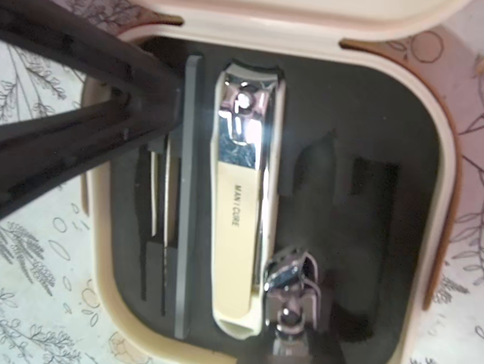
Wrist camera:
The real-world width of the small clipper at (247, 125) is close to 1.9 cm.
